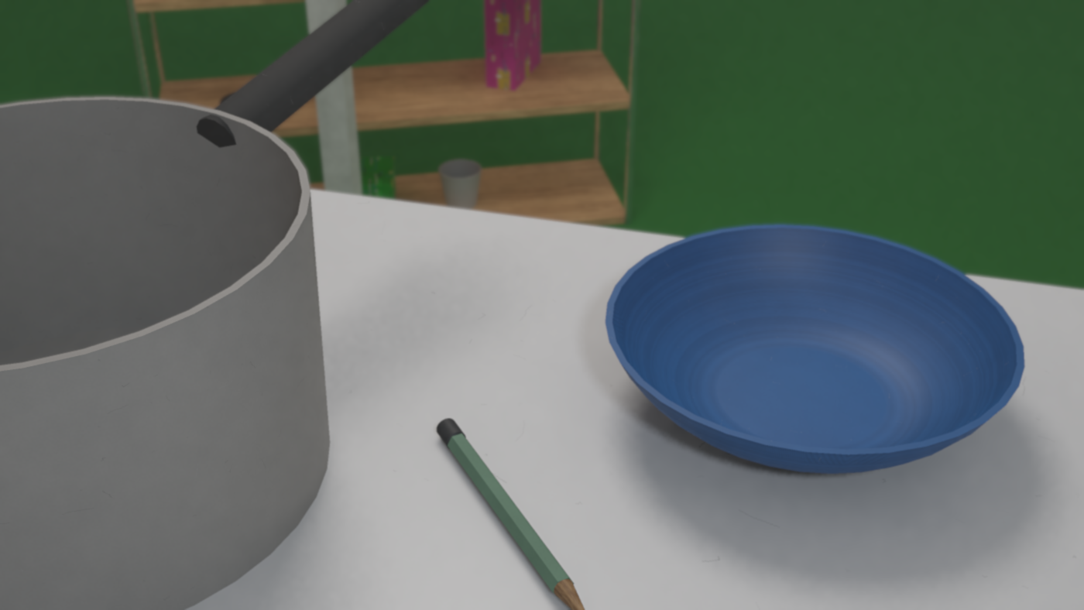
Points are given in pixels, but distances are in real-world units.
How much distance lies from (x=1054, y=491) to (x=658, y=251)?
7.55 inches

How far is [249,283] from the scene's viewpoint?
412 mm

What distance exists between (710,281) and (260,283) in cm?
23.9

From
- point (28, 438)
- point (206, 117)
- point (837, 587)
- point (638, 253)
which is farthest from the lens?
point (638, 253)

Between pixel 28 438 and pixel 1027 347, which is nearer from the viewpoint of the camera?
pixel 28 438

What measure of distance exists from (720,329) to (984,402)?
0.404ft

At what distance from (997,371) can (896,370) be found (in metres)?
0.052

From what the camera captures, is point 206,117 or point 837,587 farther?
point 206,117

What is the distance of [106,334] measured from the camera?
1.913 ft

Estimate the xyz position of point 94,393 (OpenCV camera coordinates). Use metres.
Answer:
(-0.134, 0.027, 0.384)

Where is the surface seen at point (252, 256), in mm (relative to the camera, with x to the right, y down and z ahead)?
(-123, -21, 546)

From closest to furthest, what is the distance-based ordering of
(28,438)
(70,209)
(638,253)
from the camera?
1. (28,438)
2. (70,209)
3. (638,253)

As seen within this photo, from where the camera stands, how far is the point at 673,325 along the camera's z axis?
0.569 m

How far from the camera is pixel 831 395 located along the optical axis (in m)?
0.545

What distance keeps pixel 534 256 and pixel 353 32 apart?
149mm

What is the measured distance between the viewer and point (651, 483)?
0.503 metres

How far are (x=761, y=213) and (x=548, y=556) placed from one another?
7.224 feet

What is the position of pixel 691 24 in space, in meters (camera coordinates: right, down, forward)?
(0.407, -0.766, 3.504)

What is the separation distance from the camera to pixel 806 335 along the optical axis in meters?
0.582

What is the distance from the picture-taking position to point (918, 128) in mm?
2941

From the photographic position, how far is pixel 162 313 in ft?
1.915

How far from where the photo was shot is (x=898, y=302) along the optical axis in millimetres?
575
